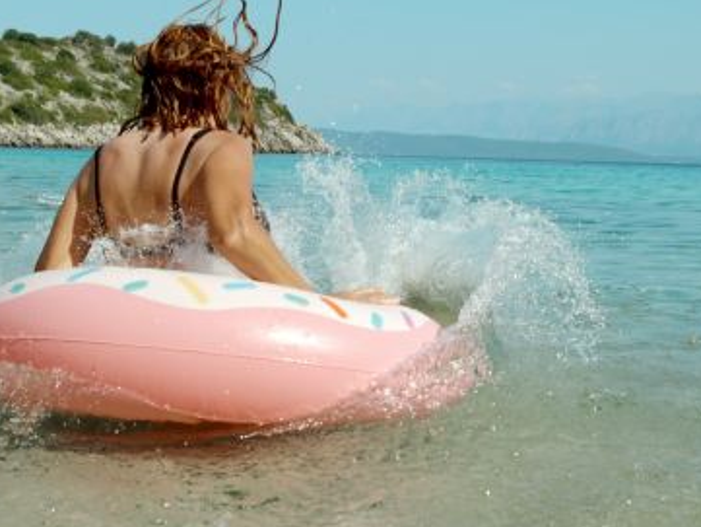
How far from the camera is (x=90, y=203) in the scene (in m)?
4.62

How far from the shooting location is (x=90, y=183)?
4601 millimetres

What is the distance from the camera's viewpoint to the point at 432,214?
1688 centimetres

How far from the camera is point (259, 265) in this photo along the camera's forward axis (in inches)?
177

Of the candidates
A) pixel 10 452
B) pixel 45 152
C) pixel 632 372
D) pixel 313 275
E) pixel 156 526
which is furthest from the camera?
pixel 45 152

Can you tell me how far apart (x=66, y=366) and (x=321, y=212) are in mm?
6696

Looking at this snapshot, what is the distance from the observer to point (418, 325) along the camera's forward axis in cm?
462

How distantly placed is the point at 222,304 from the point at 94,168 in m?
0.89

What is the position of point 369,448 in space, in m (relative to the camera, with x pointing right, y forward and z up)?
(0.07, 4.12, -0.66)

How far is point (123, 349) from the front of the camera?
4.04 m

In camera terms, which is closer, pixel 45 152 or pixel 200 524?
pixel 200 524

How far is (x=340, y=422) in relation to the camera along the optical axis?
4339mm

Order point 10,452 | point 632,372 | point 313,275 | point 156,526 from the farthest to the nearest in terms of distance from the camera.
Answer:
1. point 313,275
2. point 632,372
3. point 10,452
4. point 156,526

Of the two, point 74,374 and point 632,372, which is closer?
point 74,374

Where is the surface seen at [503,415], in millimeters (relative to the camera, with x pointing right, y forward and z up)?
(614, 4651, -607)

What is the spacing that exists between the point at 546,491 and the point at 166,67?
219 cm

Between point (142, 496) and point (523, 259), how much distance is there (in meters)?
4.71

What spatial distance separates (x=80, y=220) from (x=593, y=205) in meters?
20.2

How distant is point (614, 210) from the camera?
2153cm

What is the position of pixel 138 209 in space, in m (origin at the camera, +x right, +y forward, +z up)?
(-0.84, 4.54, 0.22)

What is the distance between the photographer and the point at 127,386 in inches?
160

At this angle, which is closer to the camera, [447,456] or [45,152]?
[447,456]

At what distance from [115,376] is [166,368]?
0.18m
